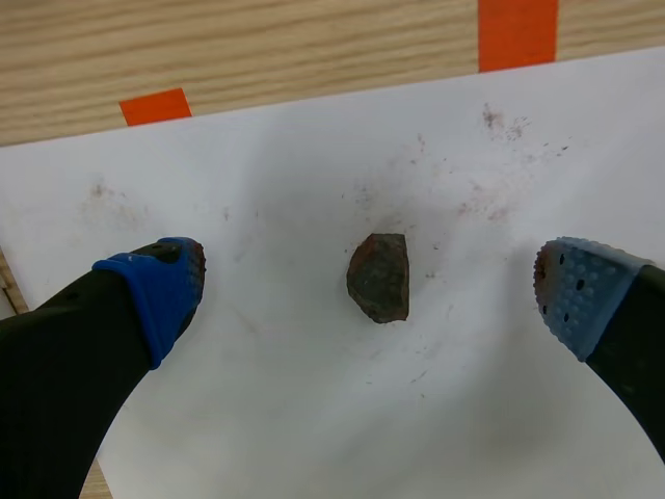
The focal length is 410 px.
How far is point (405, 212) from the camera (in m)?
0.126
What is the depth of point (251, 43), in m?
0.111
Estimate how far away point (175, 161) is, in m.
0.125
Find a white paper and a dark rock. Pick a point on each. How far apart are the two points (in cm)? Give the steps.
White paper: at (287, 397), depth ≈ 15.6 cm
Dark rock: at (377, 276), depth ≈ 11.5 cm
Difference in the image plane ≈ 5.7 cm
Depth difference = 15.6 − 11.5 = 4.1 cm
Straight-line distance = √(difference in the image plane² + depth difference²) = √(5.7² + 4.1²) = 7.0 cm
